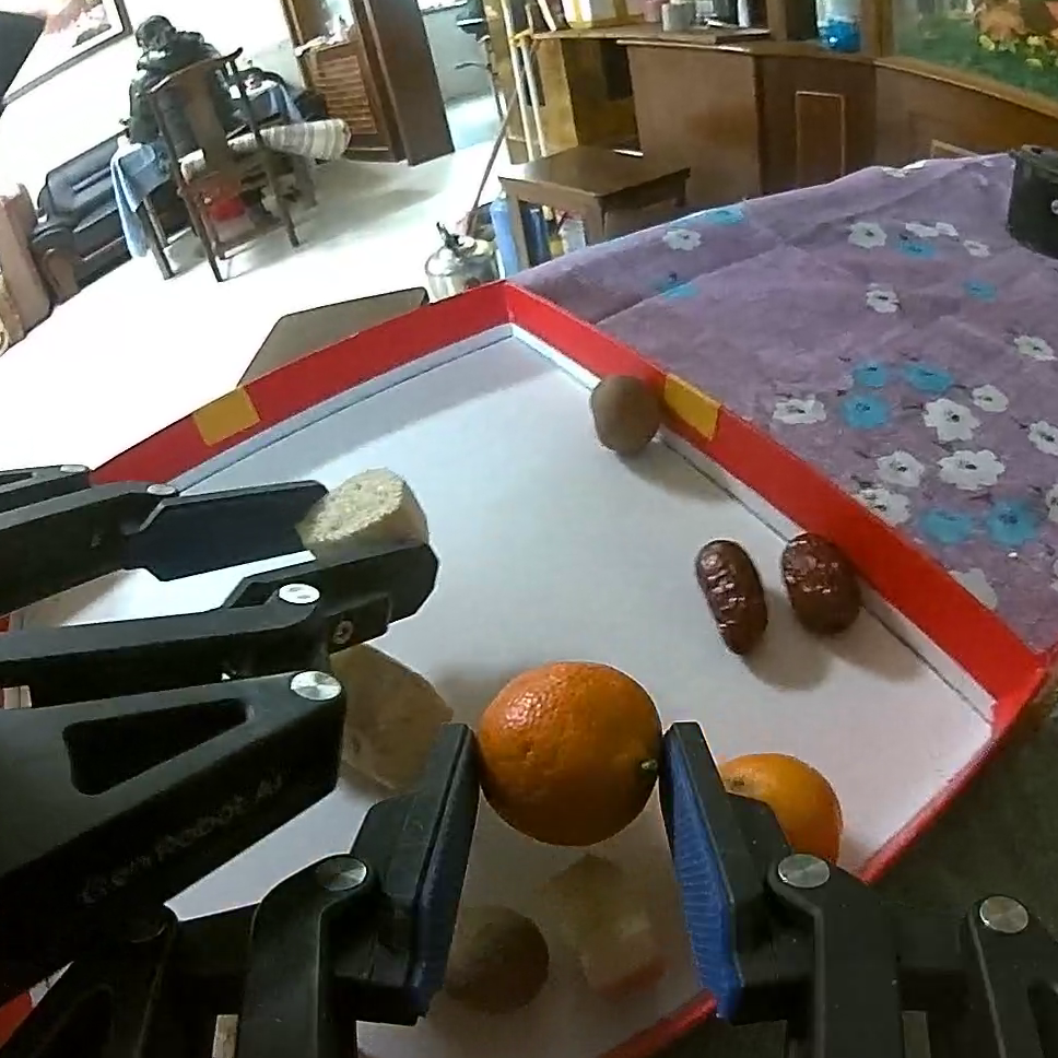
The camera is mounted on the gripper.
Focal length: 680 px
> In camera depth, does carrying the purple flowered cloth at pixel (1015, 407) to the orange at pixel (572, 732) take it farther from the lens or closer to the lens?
Closer
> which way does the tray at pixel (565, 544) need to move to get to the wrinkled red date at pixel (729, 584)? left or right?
Right
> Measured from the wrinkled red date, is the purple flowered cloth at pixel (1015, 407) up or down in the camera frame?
Up
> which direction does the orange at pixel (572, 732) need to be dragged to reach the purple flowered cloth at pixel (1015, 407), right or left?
Right
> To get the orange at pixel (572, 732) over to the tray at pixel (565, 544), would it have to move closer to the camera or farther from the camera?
Farther
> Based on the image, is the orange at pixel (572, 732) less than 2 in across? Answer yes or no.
Yes
